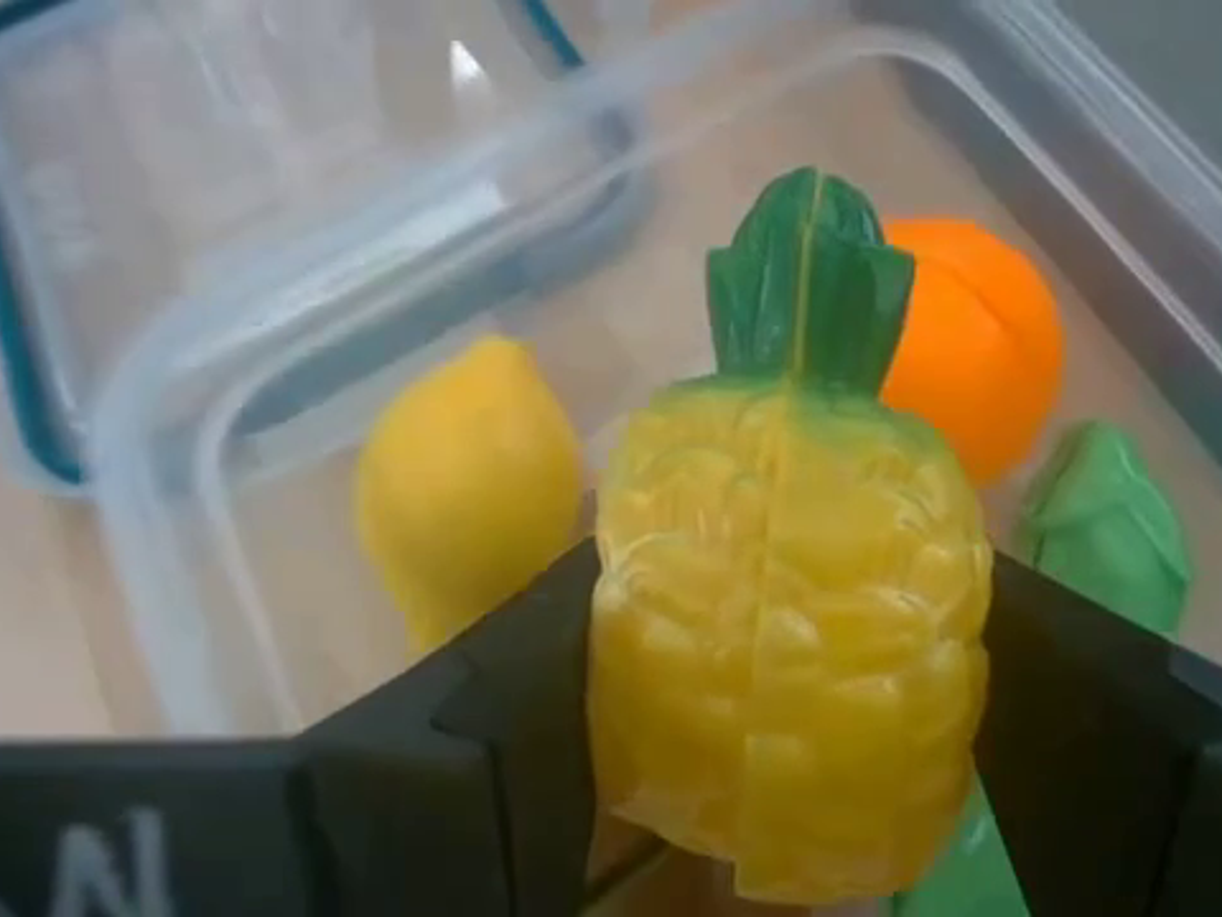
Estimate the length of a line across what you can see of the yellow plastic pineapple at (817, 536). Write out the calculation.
Physical size ~ 4.2 cm
Edges: (595, 527), (987, 544)
Apparent size = sqrt((987 - 595)**2 + (544 - 527)**2) = 392 px
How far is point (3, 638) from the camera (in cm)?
19.1
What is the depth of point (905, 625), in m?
0.080
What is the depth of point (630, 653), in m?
0.083
